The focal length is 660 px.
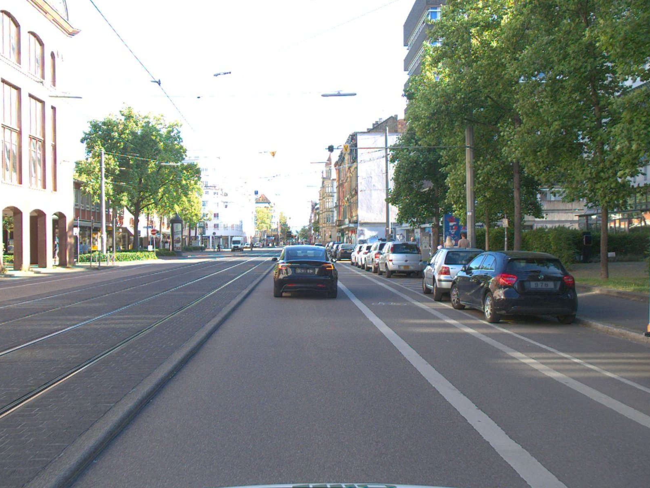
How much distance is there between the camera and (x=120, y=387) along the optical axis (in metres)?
6.85

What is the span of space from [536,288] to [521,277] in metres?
0.37

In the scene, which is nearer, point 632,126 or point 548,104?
point 632,126

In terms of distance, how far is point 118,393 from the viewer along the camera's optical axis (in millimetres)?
6535

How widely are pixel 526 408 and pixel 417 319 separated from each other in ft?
25.2

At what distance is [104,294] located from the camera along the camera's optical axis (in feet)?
66.3

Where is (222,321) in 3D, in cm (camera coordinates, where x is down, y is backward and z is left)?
(143, -1258, 197)

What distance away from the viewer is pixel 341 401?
6567mm

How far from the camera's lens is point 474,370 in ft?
27.8

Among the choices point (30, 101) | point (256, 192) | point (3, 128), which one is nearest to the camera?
point (3, 128)

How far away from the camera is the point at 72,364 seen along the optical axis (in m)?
8.31

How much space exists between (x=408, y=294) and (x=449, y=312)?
544 cm

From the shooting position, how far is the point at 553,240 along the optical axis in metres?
31.1

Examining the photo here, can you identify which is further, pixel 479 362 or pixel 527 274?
pixel 527 274

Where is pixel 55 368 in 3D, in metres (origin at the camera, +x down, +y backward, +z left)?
(1.47, -8.10, 3.35)

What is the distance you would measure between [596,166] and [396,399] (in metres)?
18.4

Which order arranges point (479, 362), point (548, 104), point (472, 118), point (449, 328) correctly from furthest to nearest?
point (472, 118)
point (548, 104)
point (449, 328)
point (479, 362)

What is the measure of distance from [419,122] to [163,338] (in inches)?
888

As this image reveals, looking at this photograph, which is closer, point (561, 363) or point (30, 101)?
point (561, 363)

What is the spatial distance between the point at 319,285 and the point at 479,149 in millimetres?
17210

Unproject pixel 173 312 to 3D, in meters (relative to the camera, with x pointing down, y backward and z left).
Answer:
(1.46, -14.56, 3.37)

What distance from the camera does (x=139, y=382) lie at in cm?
705

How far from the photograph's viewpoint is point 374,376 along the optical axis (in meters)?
7.99
